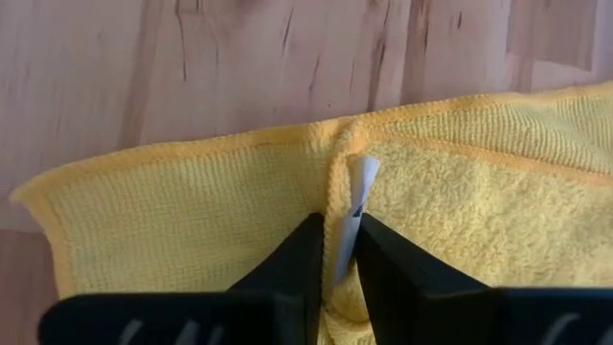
**Say the depth of the surface at 404,127. Give it in m. Number only.**
0.116

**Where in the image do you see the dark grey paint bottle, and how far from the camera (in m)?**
no dark grey paint bottle in this image

**How far back from the lens is the white care tag in m? Number only.**
0.104

